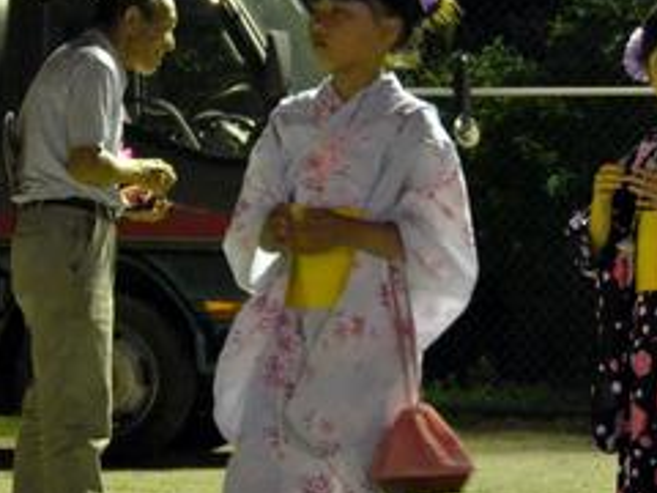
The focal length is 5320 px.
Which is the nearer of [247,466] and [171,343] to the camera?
[247,466]

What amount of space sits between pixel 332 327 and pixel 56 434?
4.28 meters

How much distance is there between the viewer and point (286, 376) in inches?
433

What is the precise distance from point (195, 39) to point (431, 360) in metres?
4.35

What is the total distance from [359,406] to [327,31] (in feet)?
2.61

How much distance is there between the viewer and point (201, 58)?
21.9 m

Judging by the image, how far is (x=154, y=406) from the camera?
2162 centimetres

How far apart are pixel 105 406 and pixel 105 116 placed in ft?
2.86

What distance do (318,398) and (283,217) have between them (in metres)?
0.38

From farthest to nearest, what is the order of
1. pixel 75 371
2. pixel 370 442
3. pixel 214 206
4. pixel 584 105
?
pixel 584 105, pixel 214 206, pixel 75 371, pixel 370 442

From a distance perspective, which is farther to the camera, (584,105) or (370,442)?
(584,105)

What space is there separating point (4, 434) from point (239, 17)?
135 inches

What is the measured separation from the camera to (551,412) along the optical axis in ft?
83.4

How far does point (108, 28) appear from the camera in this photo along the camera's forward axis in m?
15.2

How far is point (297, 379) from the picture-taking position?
11.0m

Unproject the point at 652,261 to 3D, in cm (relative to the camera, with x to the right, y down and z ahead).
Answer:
(70, 3, 1148)

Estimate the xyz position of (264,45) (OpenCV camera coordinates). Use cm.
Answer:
(-27, -83, 2195)

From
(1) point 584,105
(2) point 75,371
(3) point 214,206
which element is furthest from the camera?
(1) point 584,105

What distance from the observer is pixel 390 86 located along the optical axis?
11.1 meters

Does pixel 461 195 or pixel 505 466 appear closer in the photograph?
pixel 461 195

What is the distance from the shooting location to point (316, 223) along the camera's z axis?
10.9m

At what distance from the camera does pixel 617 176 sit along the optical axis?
451 inches

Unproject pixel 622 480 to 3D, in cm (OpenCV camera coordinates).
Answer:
(63, 50, 1145)
